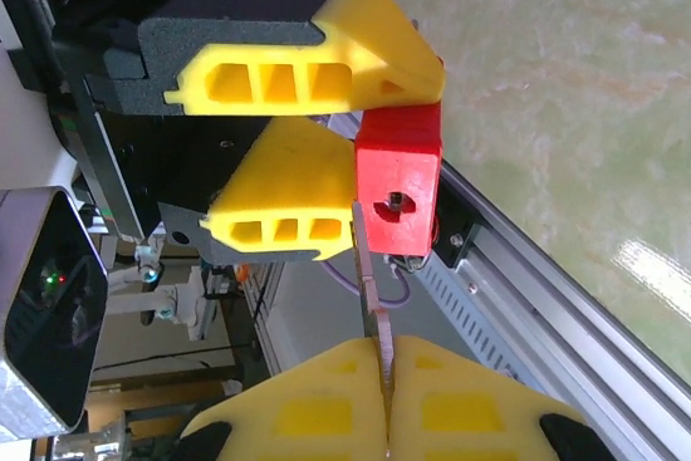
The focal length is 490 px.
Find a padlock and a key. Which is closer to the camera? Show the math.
Padlock: pixel (400, 181), depth ~ 11.8 cm
Key: pixel (369, 289), depth ~ 9.6 cm
Comparison: 9.6 < 11.8
Closer: key
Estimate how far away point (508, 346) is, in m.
0.45
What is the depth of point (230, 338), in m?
3.56
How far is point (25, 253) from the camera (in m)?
0.09
